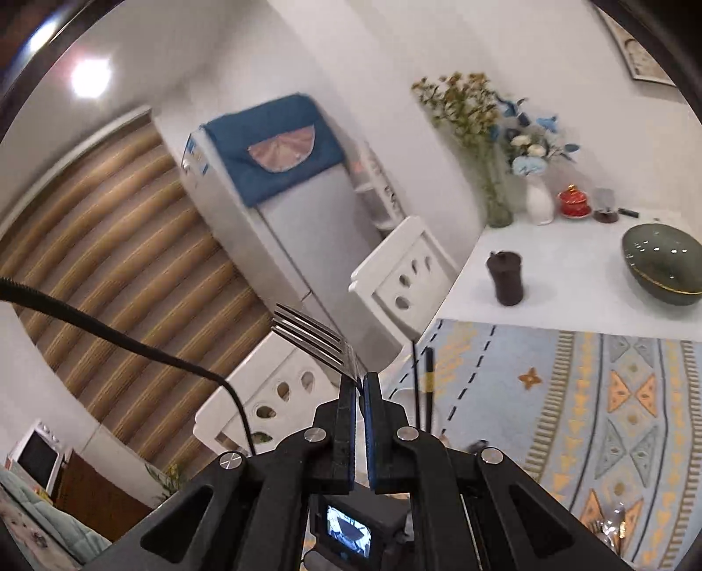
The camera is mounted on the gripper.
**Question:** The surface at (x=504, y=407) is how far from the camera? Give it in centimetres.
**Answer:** 34.1 centimetres

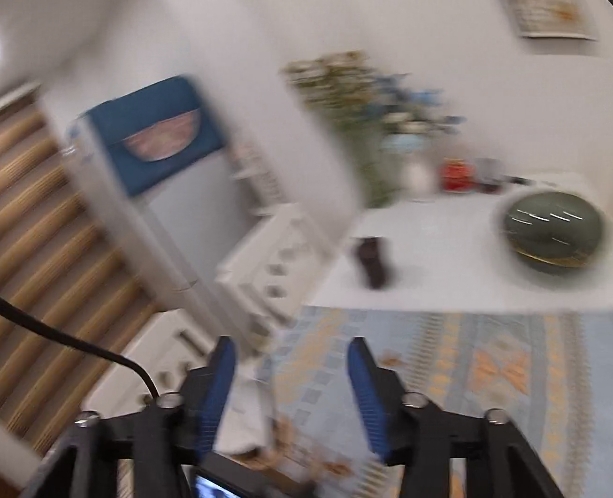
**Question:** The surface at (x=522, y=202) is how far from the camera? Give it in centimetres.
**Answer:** 50.1 centimetres

